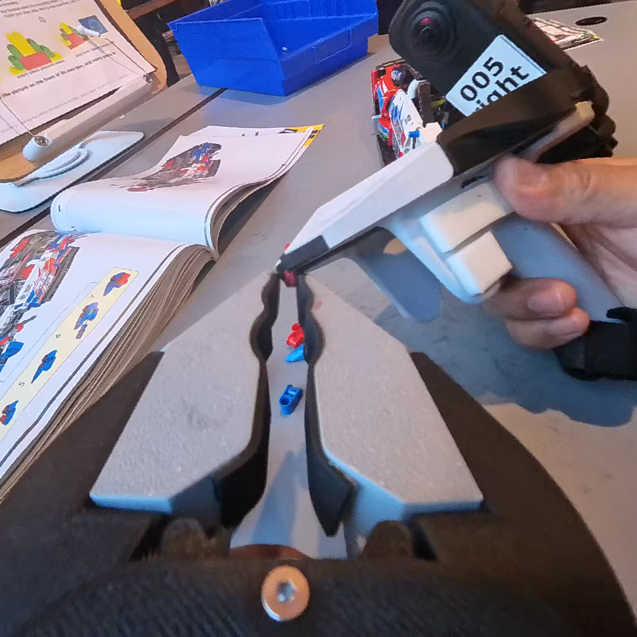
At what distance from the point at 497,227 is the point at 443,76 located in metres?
0.10

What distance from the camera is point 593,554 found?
0.200ft

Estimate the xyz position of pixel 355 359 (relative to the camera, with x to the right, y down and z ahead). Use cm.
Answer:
(0.8, 1.0, 9.4)

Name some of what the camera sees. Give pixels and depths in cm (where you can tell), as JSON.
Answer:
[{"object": "grey table", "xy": [587, 482], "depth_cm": 17.2}, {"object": "part-built lego car", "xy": [396, 116], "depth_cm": 37.0}, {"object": "blue bin", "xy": [277, 38]}]

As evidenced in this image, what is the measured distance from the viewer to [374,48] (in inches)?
26.50

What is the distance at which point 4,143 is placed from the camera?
39.5 centimetres

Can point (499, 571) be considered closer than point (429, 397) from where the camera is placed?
Yes

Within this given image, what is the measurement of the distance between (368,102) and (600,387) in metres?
0.44

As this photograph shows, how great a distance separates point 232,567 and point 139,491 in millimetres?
22

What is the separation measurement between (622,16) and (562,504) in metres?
0.72

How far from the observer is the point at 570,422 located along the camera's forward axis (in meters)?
0.19

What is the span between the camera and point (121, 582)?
4.9 centimetres

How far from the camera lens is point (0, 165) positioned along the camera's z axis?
391mm

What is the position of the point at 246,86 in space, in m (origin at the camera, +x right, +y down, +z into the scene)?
(-0.120, -0.377, 0.639)

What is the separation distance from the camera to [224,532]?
164 millimetres

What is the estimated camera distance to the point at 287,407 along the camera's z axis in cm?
21.2

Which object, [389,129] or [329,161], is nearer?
[389,129]

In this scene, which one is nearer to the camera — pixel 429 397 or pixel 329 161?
pixel 429 397
